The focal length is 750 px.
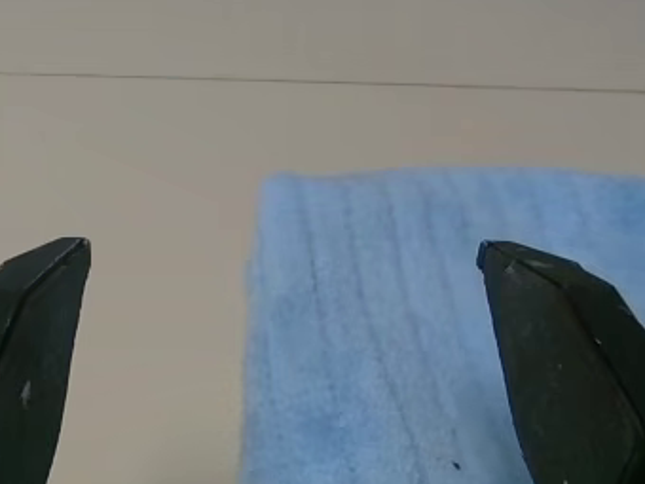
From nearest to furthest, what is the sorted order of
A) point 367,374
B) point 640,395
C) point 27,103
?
point 640,395 → point 367,374 → point 27,103

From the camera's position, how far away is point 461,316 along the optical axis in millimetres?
242

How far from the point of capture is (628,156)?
0.356 meters

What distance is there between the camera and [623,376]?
0.290ft

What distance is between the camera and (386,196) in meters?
0.280

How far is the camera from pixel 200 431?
0.216m

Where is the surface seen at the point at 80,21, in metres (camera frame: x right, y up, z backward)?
(-0.156, 0.143, -0.460)

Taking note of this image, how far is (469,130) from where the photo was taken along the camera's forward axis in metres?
0.368

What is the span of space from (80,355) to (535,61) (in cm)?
31.3

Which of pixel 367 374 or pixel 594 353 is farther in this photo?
pixel 367 374

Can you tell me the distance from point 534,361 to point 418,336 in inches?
5.05

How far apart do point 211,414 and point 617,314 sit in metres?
0.147

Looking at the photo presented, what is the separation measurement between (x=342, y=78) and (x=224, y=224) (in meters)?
0.147

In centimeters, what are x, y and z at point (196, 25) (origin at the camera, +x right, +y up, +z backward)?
(-8.0, 13.7, -46.0)

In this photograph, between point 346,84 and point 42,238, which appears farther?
point 346,84

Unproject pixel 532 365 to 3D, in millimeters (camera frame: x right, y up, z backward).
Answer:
(28, -17, -108)

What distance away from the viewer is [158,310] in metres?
0.254

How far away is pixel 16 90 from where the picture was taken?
0.379 m

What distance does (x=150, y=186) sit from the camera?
0.313m

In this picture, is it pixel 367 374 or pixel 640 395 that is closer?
pixel 640 395

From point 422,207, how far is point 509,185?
1.33 inches

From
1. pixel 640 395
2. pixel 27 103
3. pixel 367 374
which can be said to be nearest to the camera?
pixel 640 395

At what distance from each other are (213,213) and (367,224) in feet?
0.223
